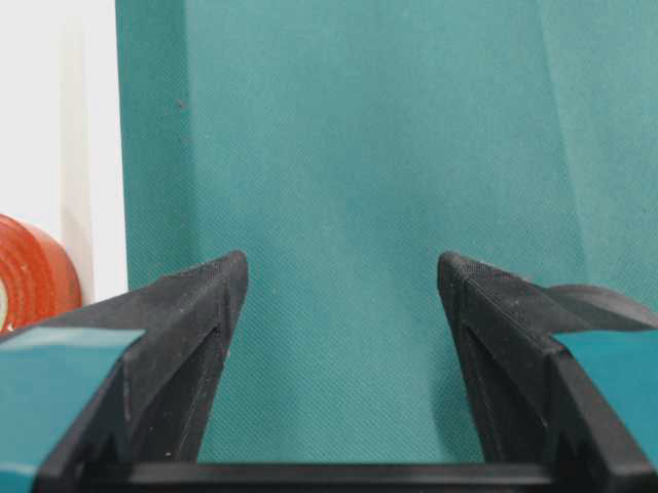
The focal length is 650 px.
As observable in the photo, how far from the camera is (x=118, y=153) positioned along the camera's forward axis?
0.219 metres

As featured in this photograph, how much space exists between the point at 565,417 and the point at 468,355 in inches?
2.09

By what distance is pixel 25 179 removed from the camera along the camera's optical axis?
262mm

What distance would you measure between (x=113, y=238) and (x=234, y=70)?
91mm

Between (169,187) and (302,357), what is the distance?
0.084 meters

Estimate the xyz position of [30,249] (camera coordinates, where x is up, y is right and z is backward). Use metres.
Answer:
(-0.003, -0.104, -0.235)

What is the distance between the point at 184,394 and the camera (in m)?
0.133

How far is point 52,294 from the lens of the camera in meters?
0.231

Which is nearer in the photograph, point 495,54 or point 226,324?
point 226,324

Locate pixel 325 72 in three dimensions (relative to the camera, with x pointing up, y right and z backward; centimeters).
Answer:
(6.7, 0.3, -25.8)

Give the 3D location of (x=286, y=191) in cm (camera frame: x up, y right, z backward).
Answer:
(1.9, -1.2, -25.0)

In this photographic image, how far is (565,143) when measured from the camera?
242 mm

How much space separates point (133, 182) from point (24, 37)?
0.270ft

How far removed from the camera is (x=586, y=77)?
0.808 ft

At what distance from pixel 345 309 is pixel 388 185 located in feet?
0.162

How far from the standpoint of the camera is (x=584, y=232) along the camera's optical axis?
0.236 m

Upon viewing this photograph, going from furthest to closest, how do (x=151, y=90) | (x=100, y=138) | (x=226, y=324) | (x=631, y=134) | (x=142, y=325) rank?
(x=151, y=90) > (x=631, y=134) > (x=100, y=138) > (x=226, y=324) > (x=142, y=325)

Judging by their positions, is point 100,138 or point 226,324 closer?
point 226,324

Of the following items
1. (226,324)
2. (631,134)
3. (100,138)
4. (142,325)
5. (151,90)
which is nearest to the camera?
(142,325)

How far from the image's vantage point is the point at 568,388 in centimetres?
8.6

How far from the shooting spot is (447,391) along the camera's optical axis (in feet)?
0.755

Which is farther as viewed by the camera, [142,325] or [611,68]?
[611,68]

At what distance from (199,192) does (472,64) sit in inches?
4.58
